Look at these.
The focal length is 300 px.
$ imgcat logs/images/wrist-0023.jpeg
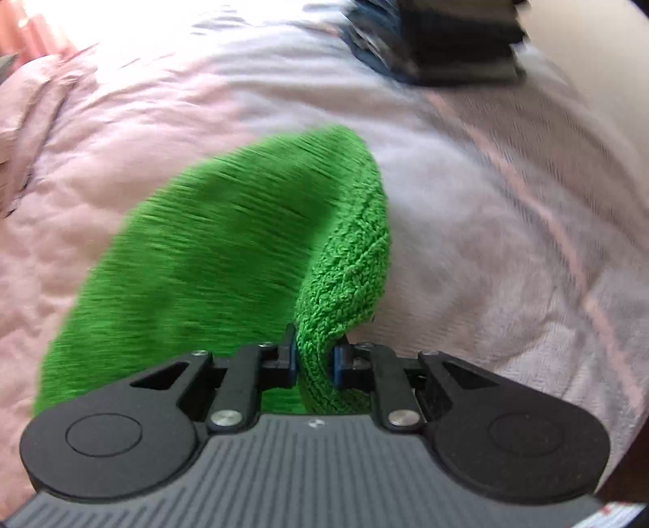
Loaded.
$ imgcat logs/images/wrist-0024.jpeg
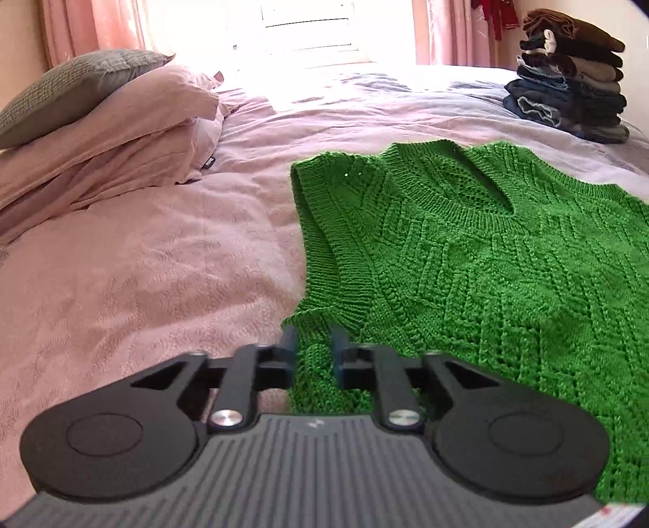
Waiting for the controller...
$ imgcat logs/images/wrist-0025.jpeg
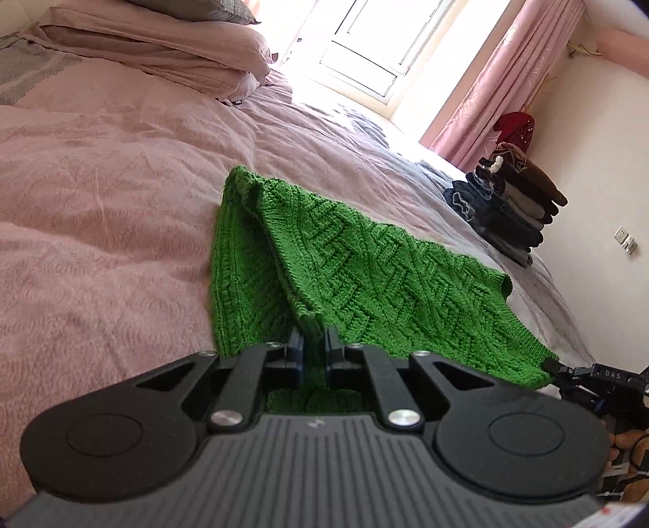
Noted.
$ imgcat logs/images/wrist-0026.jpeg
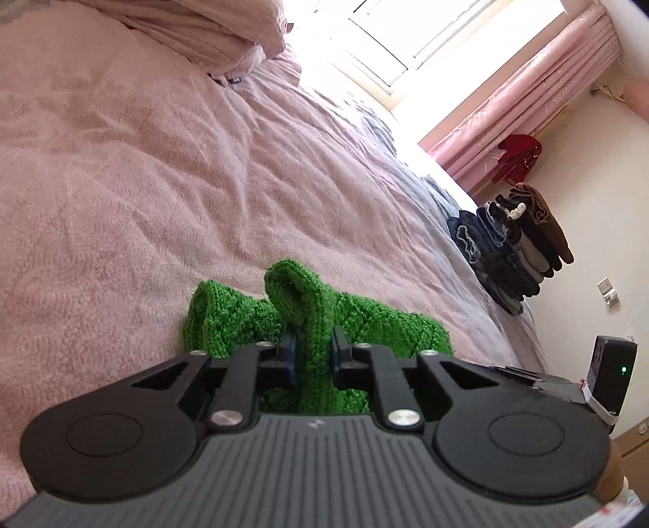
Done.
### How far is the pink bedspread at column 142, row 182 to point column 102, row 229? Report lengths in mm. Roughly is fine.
around 73mm

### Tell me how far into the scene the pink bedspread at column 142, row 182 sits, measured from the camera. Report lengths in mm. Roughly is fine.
around 208mm

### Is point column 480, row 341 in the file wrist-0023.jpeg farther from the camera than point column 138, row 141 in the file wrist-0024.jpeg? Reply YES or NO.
NO

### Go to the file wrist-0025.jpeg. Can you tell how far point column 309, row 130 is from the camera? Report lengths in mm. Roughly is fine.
around 711mm

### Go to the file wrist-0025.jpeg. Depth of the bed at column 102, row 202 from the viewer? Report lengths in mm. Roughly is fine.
around 204mm

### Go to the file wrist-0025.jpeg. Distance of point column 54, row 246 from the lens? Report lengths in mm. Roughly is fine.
around 147mm

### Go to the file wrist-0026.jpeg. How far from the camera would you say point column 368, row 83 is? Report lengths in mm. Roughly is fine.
around 2259mm

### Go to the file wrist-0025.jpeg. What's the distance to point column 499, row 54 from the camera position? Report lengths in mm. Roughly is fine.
around 1486mm

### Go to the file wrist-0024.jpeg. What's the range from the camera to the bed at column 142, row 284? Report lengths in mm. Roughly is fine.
around 232mm

